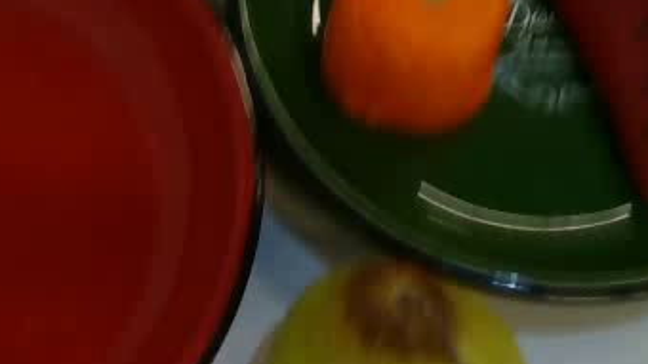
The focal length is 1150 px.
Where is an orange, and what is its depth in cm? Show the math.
Pixel: (418, 12)
Opposite edges: (333, 2), (502, 38)
Span in pixels = √((502 - 333)² + (38 - 2)²) = 173 px
Actual span ≈ 5.6 cm
Distance = focal length · actual span / span in pixels = 1150 · 5.6 / 173 = 37.2 cm
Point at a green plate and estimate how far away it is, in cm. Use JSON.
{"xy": [521, 202], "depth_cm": 39.9}
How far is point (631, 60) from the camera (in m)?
0.399
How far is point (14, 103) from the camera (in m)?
0.404
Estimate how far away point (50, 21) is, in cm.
40.8
